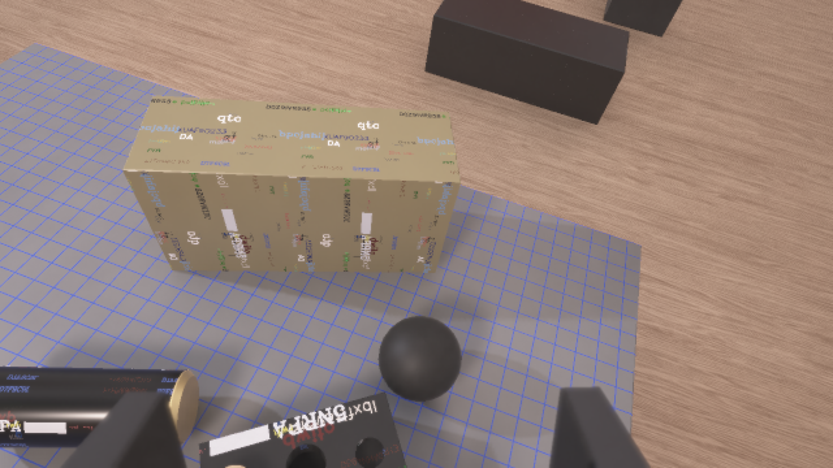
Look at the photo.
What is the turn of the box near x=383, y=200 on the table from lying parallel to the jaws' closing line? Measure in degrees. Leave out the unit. 3
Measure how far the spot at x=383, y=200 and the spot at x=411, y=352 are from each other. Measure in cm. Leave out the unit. 12.1
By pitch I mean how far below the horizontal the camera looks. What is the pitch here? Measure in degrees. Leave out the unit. 52
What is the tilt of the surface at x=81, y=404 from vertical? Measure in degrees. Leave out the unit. 75
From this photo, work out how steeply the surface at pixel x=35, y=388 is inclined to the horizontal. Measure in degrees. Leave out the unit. 8
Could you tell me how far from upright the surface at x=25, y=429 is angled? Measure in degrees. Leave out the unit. 39
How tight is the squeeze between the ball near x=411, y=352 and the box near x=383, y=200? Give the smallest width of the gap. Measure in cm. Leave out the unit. 6.9
